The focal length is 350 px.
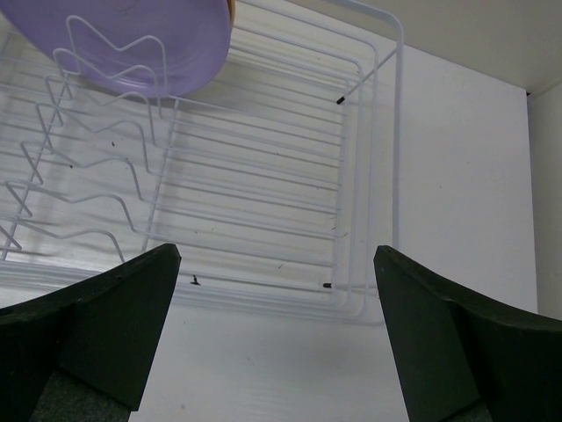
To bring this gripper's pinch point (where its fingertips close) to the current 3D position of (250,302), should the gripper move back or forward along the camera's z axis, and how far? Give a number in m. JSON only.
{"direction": "forward", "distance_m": 0.208}

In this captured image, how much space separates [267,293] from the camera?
0.364m

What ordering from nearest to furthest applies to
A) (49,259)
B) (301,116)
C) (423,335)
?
(423,335), (49,259), (301,116)

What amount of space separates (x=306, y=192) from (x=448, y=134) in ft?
0.781

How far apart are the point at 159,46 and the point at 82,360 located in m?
0.298

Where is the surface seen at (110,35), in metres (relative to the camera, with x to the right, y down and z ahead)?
(-0.158, -0.153, 0.301)

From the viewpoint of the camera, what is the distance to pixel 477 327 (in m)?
0.066

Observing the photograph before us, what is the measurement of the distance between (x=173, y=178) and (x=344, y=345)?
256 mm

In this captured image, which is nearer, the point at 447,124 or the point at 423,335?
the point at 423,335

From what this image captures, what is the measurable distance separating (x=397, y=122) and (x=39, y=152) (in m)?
0.395

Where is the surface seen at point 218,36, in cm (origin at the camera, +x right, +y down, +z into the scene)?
(-6.0, -14.7, 29.3)

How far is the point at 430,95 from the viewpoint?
0.494 m

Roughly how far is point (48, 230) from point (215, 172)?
0.169 metres

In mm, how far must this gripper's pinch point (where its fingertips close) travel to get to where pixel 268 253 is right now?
228

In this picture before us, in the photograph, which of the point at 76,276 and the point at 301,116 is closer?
the point at 76,276

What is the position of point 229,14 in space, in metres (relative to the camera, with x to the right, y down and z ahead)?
(-0.048, -0.156, 0.275)

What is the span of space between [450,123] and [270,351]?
392 millimetres

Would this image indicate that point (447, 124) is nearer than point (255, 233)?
No

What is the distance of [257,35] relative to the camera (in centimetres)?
43.8

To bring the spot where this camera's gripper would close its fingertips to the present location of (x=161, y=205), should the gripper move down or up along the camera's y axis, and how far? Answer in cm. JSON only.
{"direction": "up", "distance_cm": 2.2}

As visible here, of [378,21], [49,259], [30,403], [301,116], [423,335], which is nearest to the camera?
[30,403]

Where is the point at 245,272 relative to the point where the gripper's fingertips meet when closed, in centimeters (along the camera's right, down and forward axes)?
(-4.0, 4.9, 21.4)

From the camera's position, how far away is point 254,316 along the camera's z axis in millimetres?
355

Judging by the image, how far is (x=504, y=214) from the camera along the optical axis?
48.0 centimetres

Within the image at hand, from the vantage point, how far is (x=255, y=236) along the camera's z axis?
14.78 inches

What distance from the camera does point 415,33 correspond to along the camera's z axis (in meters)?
0.485

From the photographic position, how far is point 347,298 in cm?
38.0
